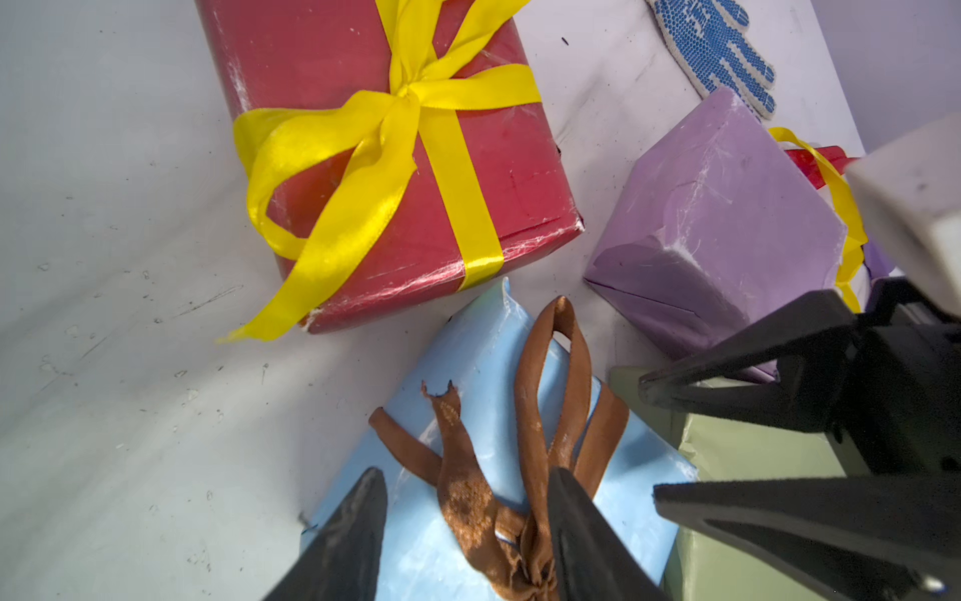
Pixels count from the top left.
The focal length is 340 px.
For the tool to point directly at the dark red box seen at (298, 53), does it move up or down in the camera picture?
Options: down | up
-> up
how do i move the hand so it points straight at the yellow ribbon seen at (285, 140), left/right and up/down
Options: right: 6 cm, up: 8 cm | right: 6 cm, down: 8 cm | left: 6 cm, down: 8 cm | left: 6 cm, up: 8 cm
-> left: 6 cm, up: 8 cm
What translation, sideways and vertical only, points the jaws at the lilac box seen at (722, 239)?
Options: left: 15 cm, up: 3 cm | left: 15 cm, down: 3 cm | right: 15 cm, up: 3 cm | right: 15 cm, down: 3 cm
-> right: 15 cm, up: 3 cm
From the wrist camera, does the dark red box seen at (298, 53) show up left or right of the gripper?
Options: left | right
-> left
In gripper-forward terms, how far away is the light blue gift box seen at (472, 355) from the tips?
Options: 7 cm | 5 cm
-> 5 cm
